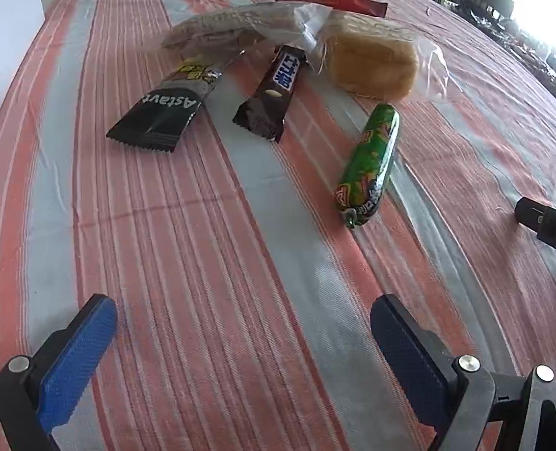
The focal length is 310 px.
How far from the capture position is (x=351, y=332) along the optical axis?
12.3cm

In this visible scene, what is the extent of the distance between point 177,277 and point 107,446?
0.076 meters

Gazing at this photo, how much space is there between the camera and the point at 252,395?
4.06 inches

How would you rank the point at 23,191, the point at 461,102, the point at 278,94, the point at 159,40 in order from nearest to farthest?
the point at 23,191
the point at 278,94
the point at 159,40
the point at 461,102

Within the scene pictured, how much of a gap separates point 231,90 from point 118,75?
0.089 metres

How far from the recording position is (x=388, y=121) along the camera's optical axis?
0.555 ft

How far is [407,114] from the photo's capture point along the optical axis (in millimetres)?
220

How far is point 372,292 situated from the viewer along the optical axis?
0.134m

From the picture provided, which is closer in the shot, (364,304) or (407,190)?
(364,304)

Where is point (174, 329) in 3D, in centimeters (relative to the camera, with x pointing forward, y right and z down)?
(11.1, -3.9, 4.0)

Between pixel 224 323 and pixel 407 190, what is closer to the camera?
pixel 224 323

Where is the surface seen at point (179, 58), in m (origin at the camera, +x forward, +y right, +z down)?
(0.212, -0.075, -0.131)

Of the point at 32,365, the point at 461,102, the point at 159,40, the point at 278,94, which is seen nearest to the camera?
the point at 32,365

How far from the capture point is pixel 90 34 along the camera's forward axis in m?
0.227

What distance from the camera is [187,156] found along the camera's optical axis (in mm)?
158

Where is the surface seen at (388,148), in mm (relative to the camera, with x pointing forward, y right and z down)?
(156, 59, -40)

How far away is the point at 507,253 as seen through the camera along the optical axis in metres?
0.162

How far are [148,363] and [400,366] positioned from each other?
8.8 cm

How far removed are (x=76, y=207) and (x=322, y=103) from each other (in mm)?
168

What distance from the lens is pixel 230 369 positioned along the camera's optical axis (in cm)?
10.7

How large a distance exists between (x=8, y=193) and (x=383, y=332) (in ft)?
0.638

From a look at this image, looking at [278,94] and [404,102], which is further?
[404,102]

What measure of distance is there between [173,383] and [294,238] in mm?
81
